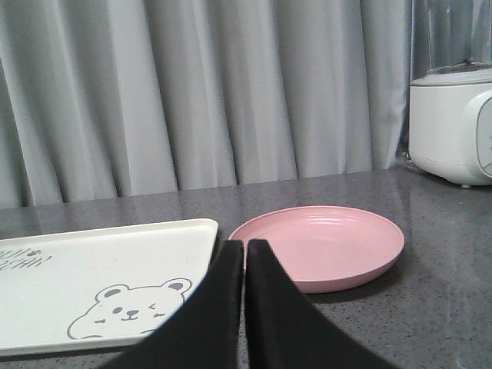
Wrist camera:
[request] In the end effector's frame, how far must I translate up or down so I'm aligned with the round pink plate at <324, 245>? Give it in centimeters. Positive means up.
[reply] -18.1
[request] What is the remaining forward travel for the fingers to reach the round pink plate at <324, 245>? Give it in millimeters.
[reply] 304
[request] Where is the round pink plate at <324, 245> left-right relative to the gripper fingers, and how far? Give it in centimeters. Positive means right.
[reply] 10.0
